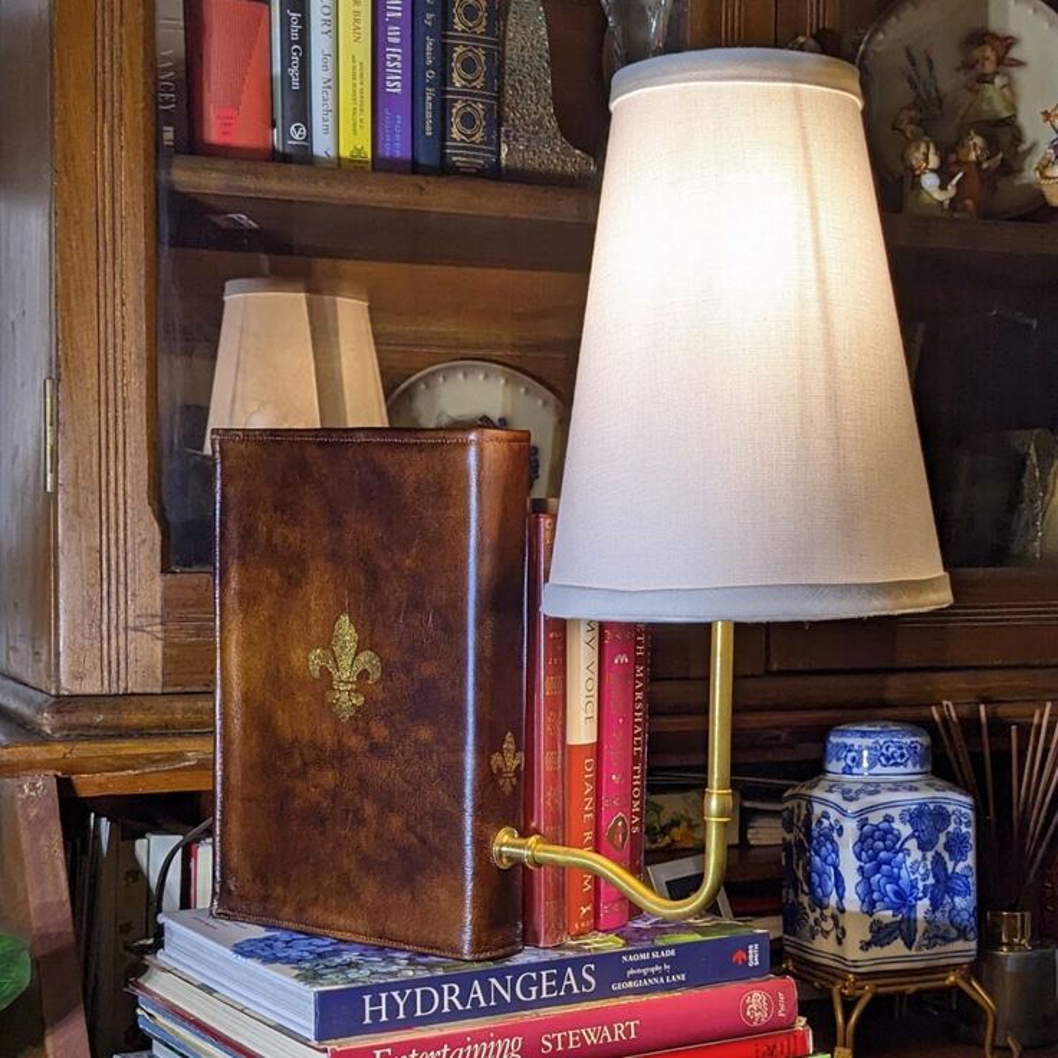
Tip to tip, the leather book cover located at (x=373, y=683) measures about 25cm.
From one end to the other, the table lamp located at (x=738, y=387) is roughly 40cm.
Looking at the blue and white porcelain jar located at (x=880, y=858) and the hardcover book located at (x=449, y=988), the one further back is the blue and white porcelain jar.
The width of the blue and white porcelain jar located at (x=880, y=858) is 11cm.
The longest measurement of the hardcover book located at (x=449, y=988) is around 29cm.
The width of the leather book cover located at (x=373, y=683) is 15cm.
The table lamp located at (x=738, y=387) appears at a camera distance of 118cm.
